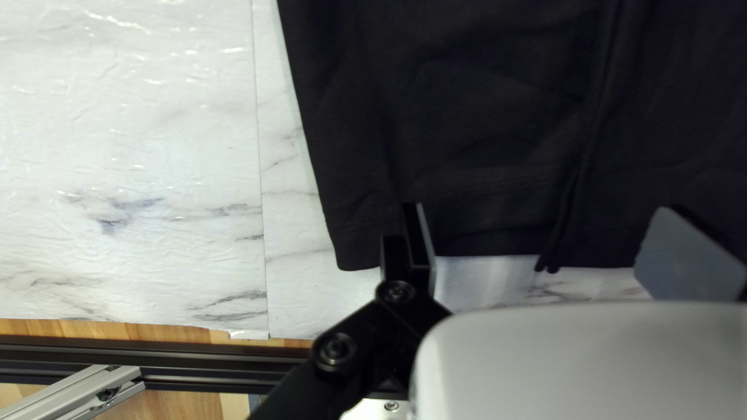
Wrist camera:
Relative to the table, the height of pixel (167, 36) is 0 centimetres.
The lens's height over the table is 18 centimetres.
